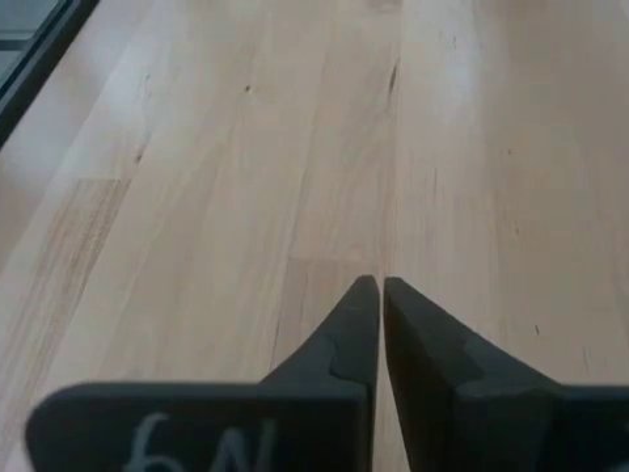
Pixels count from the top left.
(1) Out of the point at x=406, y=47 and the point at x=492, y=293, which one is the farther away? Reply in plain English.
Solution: The point at x=406, y=47, by depth.
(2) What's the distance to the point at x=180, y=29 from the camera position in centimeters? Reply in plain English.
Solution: That's 30.4 centimetres.
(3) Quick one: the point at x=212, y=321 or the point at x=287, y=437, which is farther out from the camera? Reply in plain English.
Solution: The point at x=212, y=321 is more distant.
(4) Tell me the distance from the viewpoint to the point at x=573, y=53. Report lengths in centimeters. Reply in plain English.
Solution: It's roughly 24.4 centimetres from the lens.
